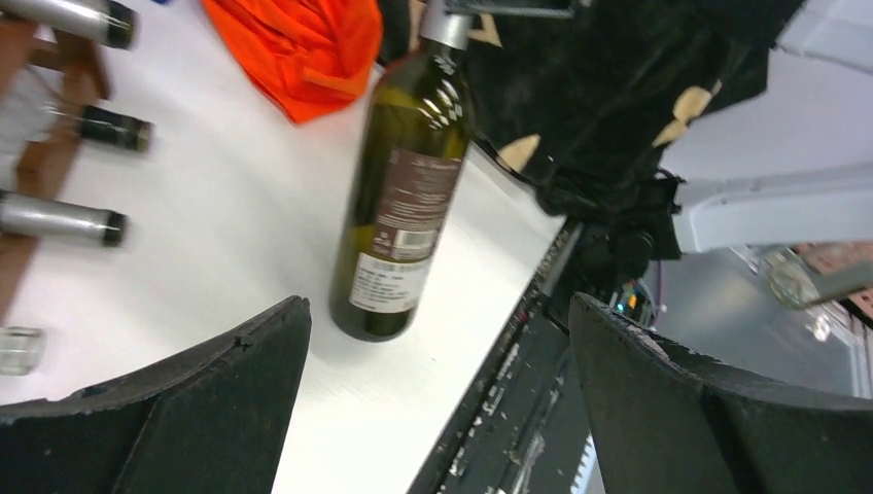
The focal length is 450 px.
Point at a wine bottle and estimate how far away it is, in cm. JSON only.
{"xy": [419, 118], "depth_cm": 26.8}
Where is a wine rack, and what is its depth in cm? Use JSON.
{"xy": [68, 56], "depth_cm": 37.0}
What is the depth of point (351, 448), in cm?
36.2
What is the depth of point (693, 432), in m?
0.076
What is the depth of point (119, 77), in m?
0.433
